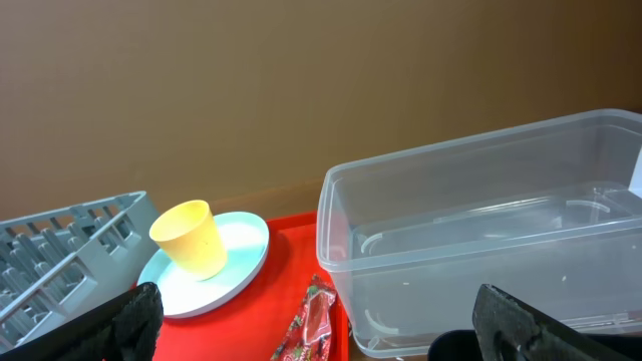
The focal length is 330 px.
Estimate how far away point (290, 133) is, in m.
0.607
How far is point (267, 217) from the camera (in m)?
0.546
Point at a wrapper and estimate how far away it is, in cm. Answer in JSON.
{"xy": [308, 326], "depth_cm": 30.7}
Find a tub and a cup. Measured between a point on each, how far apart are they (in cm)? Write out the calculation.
Tub: at (482, 231), depth ~ 37.4 cm
Cup: at (189, 238), depth ~ 37.0 cm
Difference in the image plane ~ 33.6 cm
Depth difference = 37.4 - 37.0 = 0.4 cm
Total distance = sqrt(difference in the image plane**2 + depth difference**2) = sqrt(33.6**2 + 0.4**2) = 33.6 cm
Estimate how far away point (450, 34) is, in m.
0.517
